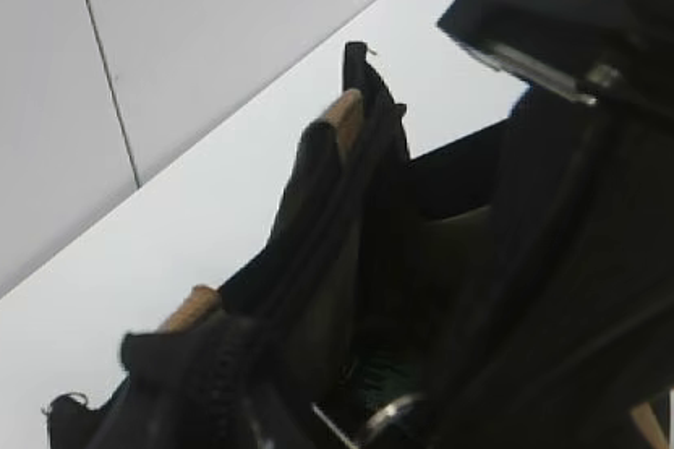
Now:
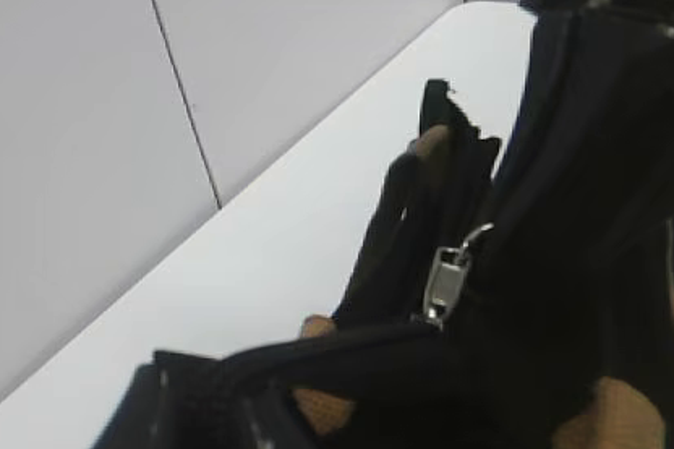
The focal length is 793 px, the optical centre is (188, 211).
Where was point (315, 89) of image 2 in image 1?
[242, 69]
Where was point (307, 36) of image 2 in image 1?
[236, 13]
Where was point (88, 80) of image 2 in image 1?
[1, 40]
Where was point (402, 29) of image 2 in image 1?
[331, 14]
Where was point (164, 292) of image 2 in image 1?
[76, 274]
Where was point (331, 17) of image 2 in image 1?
out of view
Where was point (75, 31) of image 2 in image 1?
out of view
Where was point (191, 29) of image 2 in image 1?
out of view
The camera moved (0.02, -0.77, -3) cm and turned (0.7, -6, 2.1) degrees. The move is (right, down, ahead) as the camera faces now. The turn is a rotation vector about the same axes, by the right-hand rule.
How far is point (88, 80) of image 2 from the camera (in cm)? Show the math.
In image 1: (1, 40)
Lens distortion: small
Corrected for the turn = (1, 40) rotated by (-0.7, 6, -2.1) degrees = (81, 59)
Parallax in y = 59 − 80 = -21 px
Pixels from centre = 59 − 211 = -152 px
Depth = (focal length × move down − pixels from centre × move ahead) ÷ parallax = (793 × (-0.77) − (-152) × (-3)) ÷ (-21) = (-610.61 − 456) ÷ (-21) = -1066.61 ÷ (-21) = 50.8 cm
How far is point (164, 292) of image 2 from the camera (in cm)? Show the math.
In image 1: (76, 274)
Lens distortion: small
Corrected for the turn = (76, 274) rotated by (-0.7, 6, -2.1) degrees = (162, 286)
Parallax in y = 286 − 292 = -6 px, too small to triangulate
Depth ≈ 58.4 cm
